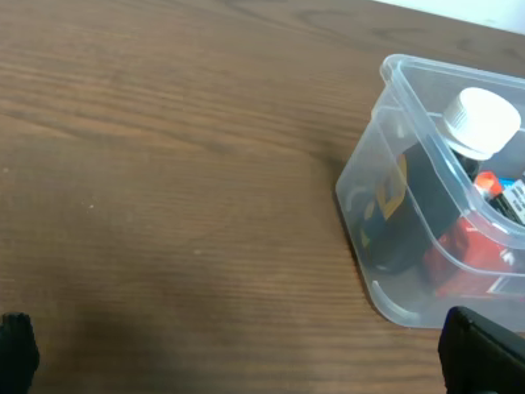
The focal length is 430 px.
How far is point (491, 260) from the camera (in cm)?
18.1
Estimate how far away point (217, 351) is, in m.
0.20
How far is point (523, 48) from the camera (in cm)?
62.1
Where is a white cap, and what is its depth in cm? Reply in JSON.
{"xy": [480, 119], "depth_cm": 18.9}
